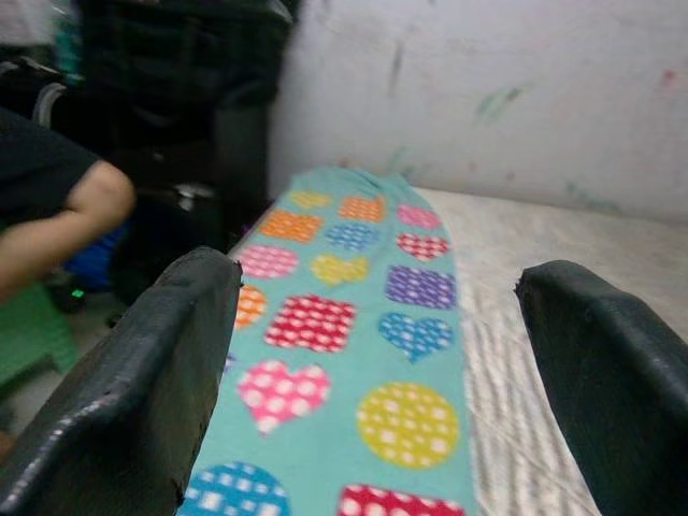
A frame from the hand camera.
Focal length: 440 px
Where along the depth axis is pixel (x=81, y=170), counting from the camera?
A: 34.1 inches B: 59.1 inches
A
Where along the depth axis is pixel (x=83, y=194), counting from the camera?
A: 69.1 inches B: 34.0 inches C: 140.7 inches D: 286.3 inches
B
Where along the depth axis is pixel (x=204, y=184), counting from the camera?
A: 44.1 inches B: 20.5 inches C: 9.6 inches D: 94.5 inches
A
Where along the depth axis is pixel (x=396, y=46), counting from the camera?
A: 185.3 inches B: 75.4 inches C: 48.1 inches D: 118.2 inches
C
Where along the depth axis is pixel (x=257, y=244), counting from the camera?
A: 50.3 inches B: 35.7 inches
B
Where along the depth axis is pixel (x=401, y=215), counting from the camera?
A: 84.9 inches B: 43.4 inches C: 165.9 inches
B
